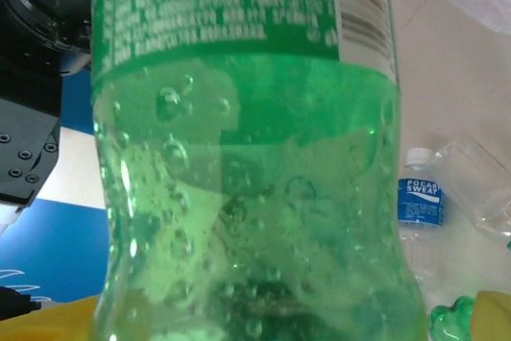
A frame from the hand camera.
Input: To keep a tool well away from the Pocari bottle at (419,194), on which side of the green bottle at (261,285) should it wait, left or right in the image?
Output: left
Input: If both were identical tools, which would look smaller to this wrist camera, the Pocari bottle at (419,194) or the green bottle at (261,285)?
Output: the Pocari bottle
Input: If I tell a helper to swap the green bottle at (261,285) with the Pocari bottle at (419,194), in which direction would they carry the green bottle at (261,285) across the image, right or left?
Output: right
